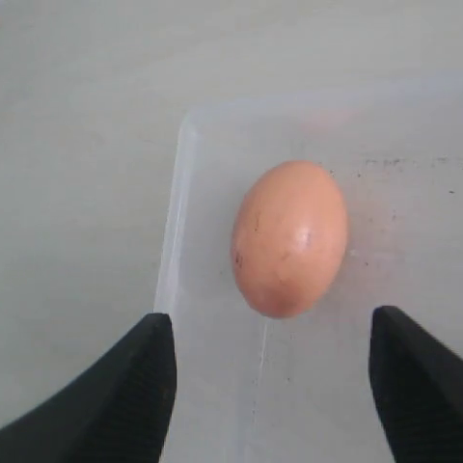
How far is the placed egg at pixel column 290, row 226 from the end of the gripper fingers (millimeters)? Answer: 47 mm
